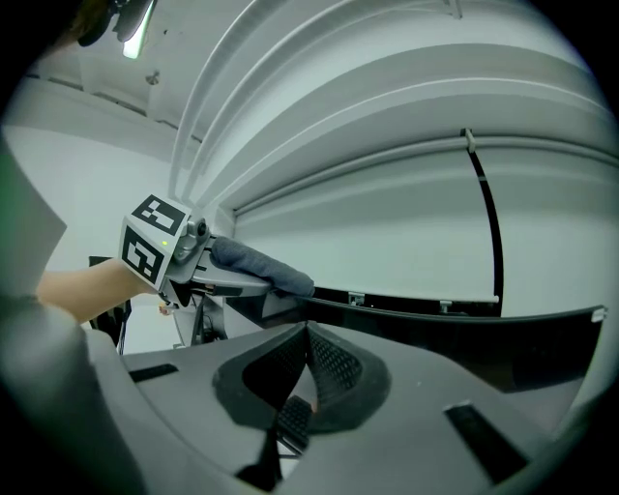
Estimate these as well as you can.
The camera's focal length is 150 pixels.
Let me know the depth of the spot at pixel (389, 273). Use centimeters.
48.3 cm.
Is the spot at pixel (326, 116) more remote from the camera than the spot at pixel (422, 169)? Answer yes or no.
Yes.
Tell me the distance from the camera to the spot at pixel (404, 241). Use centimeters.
46.5 cm.
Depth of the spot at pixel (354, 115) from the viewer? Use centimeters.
42.0 cm.
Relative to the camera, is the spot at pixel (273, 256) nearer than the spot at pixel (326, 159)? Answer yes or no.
No.
